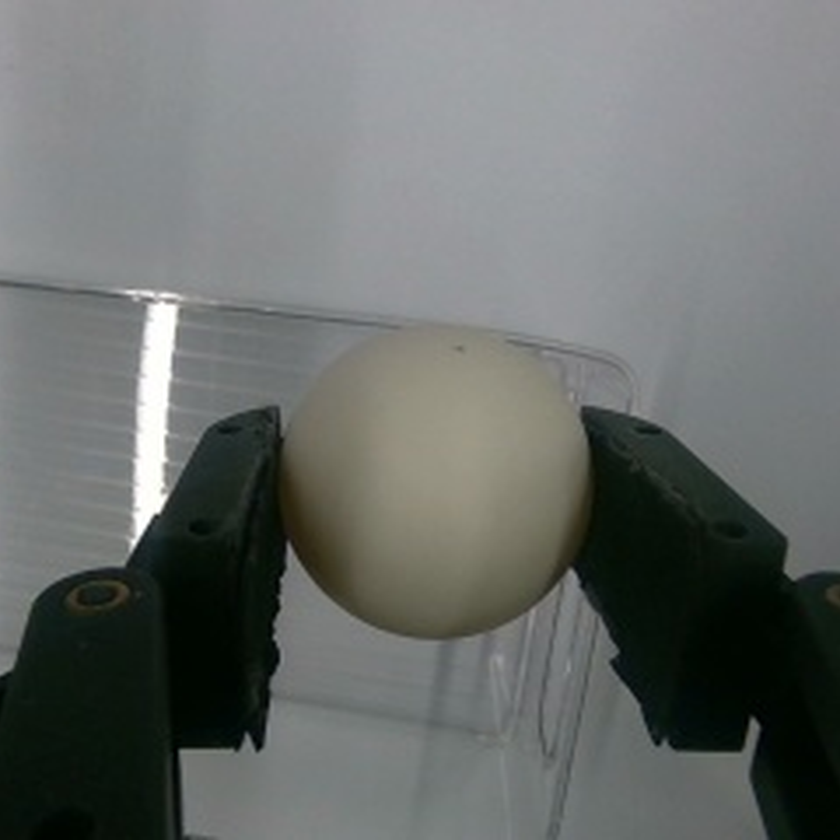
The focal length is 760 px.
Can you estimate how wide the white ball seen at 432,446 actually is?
roughly 33 millimetres

